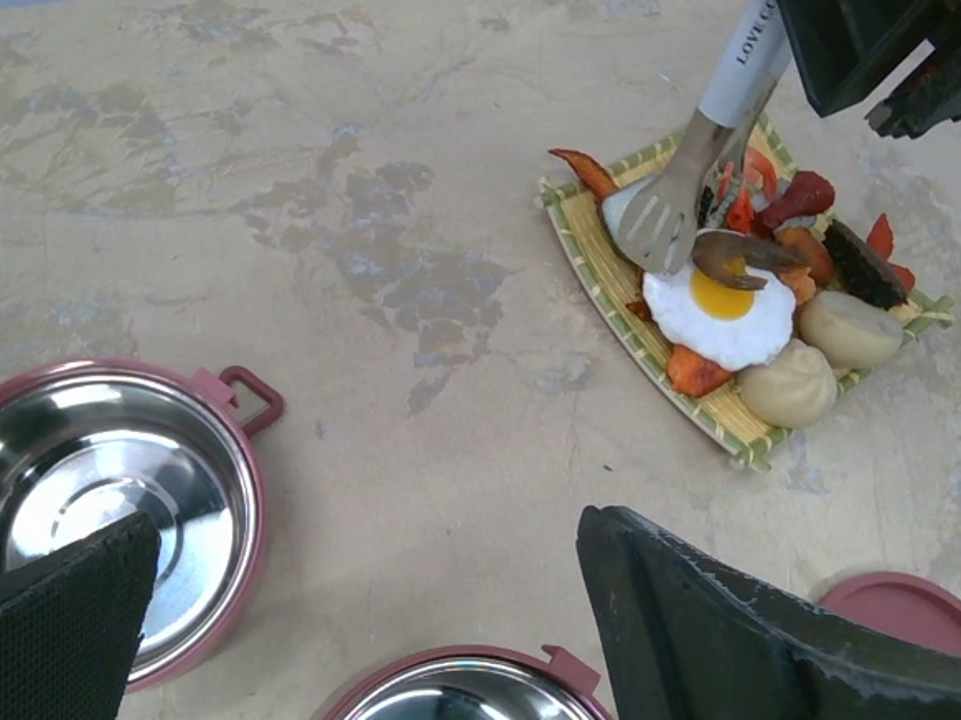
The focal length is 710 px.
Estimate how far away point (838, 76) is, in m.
0.248
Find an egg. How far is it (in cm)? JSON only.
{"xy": [716, 320], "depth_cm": 41.3}
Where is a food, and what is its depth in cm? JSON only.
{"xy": [790, 386], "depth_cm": 41.1}
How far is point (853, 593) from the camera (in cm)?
41.3
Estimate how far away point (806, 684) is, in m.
0.069
